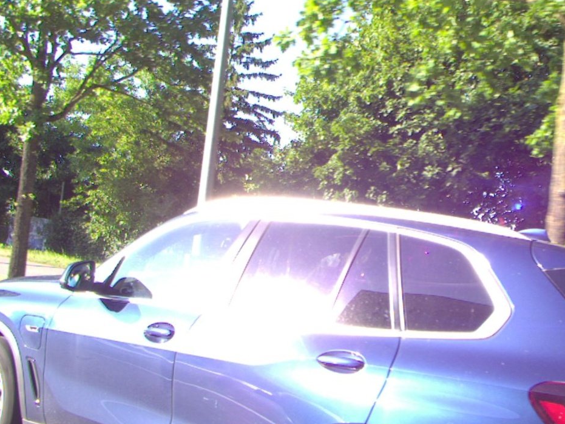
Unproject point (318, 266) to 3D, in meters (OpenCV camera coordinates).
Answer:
(0.17, 0.24, 2.70)

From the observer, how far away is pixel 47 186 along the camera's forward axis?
33.0m

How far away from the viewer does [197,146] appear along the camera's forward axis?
26.8 m

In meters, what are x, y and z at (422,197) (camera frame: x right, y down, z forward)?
(3.76, -0.40, 15.82)

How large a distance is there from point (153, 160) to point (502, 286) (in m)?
28.7

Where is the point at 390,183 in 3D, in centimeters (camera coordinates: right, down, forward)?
(293, -76, 1606)

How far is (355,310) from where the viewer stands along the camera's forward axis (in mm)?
2465

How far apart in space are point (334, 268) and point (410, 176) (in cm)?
1318

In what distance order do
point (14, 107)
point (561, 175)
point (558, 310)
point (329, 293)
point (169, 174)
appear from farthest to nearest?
point (169, 174) > point (14, 107) > point (561, 175) > point (329, 293) > point (558, 310)

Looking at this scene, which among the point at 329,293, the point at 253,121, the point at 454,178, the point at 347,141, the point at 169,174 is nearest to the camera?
the point at 329,293

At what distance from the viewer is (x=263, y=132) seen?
27654 millimetres

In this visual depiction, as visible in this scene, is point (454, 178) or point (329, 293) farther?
point (454, 178)

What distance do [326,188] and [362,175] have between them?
5.86 ft

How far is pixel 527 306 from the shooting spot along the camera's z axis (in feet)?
7.66

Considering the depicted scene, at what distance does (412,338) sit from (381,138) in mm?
15814

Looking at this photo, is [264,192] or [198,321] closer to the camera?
[198,321]

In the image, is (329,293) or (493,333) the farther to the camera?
(329,293)

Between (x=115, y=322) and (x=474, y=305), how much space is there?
2.03 metres

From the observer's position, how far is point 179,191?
2722 cm

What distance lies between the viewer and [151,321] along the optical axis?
319 centimetres

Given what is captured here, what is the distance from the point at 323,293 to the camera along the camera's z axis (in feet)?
8.96

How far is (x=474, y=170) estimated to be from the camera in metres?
13.0

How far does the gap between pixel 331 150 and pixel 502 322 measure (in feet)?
53.7
